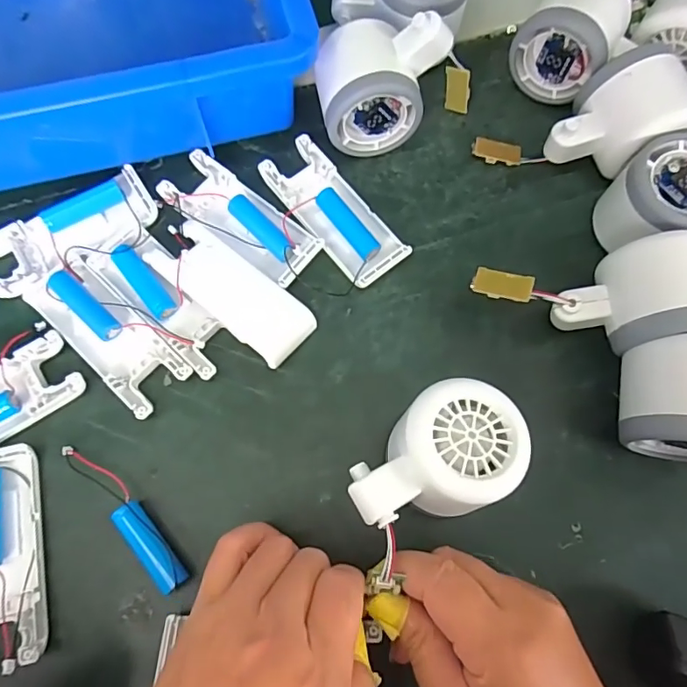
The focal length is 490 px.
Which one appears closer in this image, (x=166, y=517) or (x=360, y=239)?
(x=166, y=517)

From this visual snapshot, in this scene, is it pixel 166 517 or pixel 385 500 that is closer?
pixel 385 500

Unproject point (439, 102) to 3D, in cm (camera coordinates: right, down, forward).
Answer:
(6.5, -16.4, 33.8)

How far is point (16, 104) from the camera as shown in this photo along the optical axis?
0.794ft

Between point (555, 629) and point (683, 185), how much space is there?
0.235m

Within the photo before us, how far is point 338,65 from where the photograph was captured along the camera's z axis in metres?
0.291

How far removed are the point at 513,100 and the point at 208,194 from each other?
216 mm

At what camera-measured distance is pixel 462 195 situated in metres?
0.322

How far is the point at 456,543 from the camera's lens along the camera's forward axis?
263 millimetres

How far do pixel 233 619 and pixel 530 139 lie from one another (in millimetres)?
328

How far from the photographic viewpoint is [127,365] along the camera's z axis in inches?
11.31

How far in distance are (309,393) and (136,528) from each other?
0.113m

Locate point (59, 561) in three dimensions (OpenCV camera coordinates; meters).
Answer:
(-0.150, 0.115, 0.257)

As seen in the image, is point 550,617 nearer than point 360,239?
Yes

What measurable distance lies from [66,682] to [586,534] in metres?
0.275

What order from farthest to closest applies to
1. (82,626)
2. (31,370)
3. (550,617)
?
1. (31,370)
2. (82,626)
3. (550,617)

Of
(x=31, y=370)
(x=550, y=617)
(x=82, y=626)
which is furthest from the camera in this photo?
(x=31, y=370)

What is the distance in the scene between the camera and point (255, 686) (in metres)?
0.170

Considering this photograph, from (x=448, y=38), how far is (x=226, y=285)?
18.7cm

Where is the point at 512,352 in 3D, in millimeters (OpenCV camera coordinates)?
(99, 6, 289)

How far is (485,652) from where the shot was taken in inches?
7.35

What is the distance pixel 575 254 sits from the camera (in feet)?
1.005

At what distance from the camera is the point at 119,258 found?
0.291 metres
